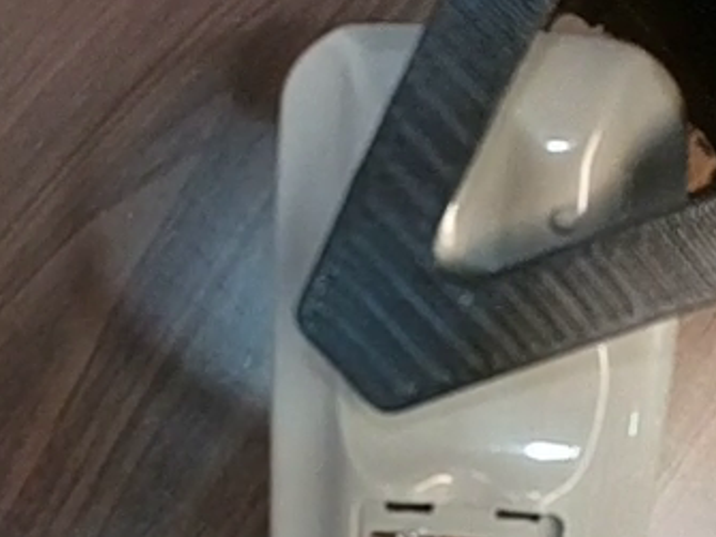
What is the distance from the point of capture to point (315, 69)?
0.082 m

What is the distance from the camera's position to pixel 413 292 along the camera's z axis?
6.9cm

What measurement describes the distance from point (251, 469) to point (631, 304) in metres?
0.131

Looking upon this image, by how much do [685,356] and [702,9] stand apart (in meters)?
0.131

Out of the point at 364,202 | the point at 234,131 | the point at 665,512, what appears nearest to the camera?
the point at 364,202

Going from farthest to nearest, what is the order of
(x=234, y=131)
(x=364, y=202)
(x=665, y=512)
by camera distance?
1. (x=234, y=131)
2. (x=665, y=512)
3. (x=364, y=202)

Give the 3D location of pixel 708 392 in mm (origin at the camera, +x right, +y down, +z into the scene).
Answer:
(98, 32, 182)

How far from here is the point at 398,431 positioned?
0.077 metres

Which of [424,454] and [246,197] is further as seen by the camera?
[246,197]

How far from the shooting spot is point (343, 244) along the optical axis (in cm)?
7.0

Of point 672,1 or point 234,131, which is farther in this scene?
point 234,131

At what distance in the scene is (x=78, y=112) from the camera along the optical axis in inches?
7.82

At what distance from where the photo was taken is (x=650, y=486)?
0.254 ft

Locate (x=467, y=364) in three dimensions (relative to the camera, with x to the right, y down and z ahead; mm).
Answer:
(11, 9, 69)

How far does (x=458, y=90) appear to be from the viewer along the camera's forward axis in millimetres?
66

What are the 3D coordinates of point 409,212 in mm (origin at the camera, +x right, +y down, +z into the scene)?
(5, -5, 68)

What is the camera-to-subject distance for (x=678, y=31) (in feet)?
0.275

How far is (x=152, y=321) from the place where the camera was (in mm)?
183

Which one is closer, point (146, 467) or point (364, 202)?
point (364, 202)

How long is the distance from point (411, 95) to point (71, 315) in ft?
0.476

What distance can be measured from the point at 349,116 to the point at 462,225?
0.019m

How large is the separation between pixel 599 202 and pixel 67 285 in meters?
0.154
